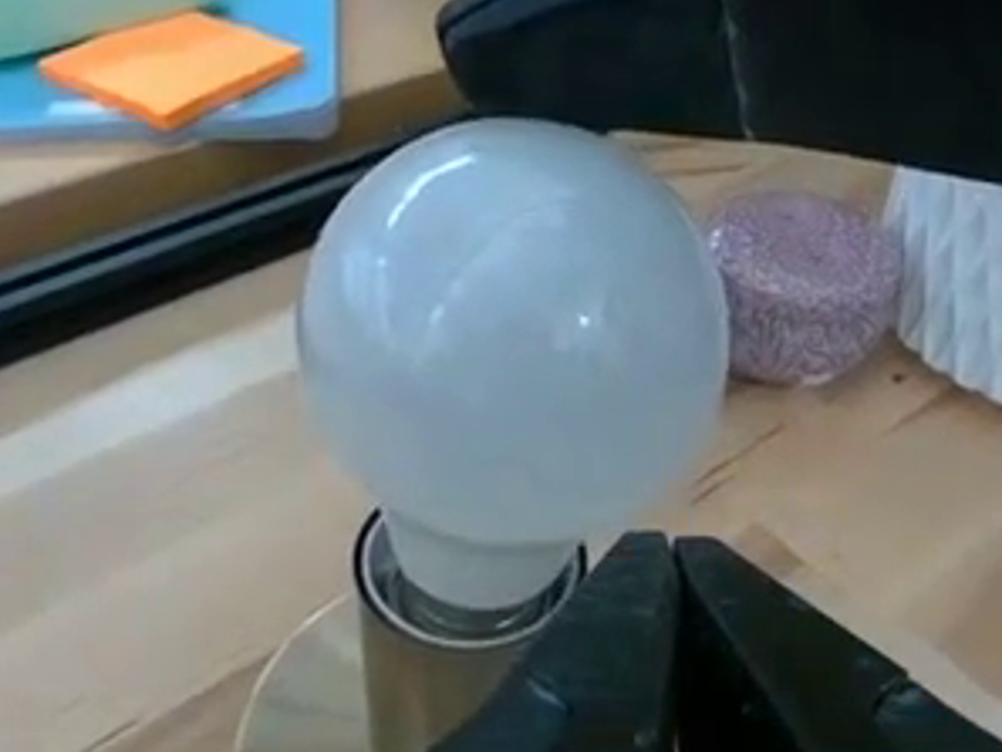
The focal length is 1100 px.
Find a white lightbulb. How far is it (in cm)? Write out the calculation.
Pixel: (514, 311)
Endpoints: (332, 450), (696, 237)
Apparent size = √((696 − 332)² + (450 − 237)²) = 422 px
Actual size ≈ 5.1 cm
Depth = focal length × actual size ÷ apparent size = 1100 × 5.1 ÷ 422 = 13.3 cm
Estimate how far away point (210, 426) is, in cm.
32.0
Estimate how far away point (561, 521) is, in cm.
13.1
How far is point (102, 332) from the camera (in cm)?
34.9
